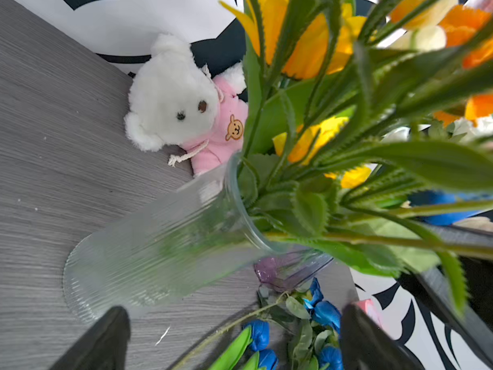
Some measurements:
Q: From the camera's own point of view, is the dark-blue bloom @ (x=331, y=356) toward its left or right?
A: Right
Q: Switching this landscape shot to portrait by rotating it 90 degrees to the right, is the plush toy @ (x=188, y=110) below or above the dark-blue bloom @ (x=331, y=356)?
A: Above
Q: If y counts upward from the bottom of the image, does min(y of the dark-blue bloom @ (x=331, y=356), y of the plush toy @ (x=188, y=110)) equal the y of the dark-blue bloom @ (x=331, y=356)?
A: Yes
